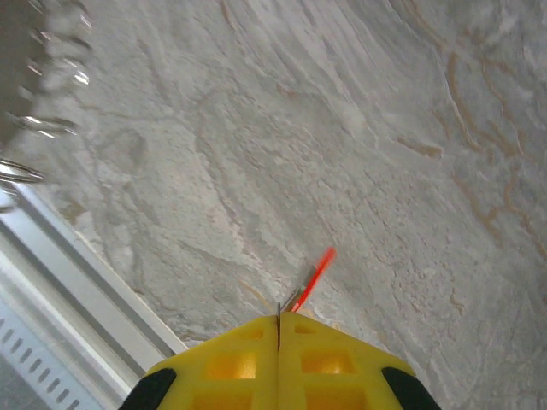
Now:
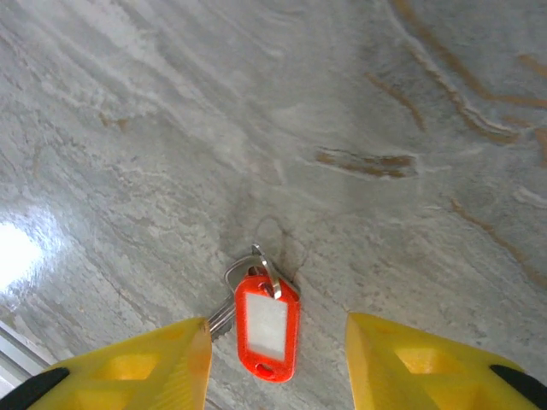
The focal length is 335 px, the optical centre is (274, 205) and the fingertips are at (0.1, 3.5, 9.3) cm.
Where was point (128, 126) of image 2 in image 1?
[294, 97]
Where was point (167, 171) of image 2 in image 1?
[308, 127]
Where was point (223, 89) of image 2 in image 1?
[362, 95]
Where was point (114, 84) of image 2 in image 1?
[298, 73]
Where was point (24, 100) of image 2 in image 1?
[222, 61]
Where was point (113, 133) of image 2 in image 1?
[281, 98]
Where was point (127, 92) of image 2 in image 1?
[304, 80]
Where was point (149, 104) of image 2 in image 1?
[315, 89]
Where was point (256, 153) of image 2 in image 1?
[367, 130]
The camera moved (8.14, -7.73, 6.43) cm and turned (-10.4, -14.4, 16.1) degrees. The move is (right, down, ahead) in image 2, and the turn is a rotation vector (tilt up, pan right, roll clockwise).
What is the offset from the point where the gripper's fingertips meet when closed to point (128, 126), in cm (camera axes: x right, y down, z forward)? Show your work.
Match in image 1: (294, 97)
Lens distortion: small
Corrected for the turn = (294, 97) rotated by (10.4, 14.4, -16.1) degrees = (341, 5)
Shift in x = 341 - 128 = 213 px
Pixels from centre = 341 - 274 = 67 px
Depth = (focal length · move right - pixels from centre · move ahead) / shift = (335 · 8.14 - 67 · 6.43) / 213 = (2726.9 - 430.81) / 213 = 2296.09 / 213 = 10.8 cm
Right of the camera = (x - centre x) · depth / focal length = (128 - 274) · 10.8 / 335 = -4.7 cm
Down from the camera = (y - centre y) · depth / focal length = (126 - 205) · 10.8 / 335 = -2.5 cm
From the fingertips = (right, down, depth) - fingertips = (-4.7, -2.5, 10.8) - (0.1, 3.5, 9.3) = (-4.8, -6.0, 1.5) cm
Would the fingertips close on that exact spot? no
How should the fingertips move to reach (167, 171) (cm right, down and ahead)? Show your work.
Match in image 1: (308, 127)
Lens distortion: small
Corrected for the turn = (308, 127) rotated by (10.4, 14.4, -16.1) degrees = (366, 34)
Shift in x = 366 - 167 = 199 px
Pixels from centre = 366 - 274 = 92 px
Depth = (focal length · move right - pixels from centre · move ahead) / shift = (335 · 8.14 - 92 · 6.43) / 199 = (2726.9 - 591.56) / 199 = 2135.34 / 199 = 10.7 cm
Right of the camera = (x - centre x) · depth / focal length = (167 - 274) · 10.7 / 335 = -3.4 cm
Down from the camera = (y - centre y) · depth / focal length = (171 - 205) · 10.7 / 335 = -1.1 cm
From the fingertips = (right, down, depth) - fingertips = (-3.4, -1.1, 10.7) - (0.1, 3.5, 9.3) = (-3.5, -4.6, 1.4) cm
Would the fingertips close on that exact spot? no
